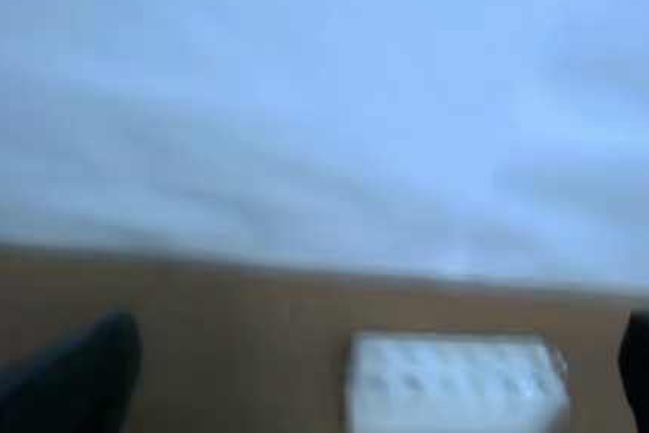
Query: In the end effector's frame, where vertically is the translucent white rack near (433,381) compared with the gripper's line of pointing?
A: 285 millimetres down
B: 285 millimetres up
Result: A
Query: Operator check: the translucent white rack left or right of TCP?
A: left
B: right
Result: B
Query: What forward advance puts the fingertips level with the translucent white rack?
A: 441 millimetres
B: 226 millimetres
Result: B
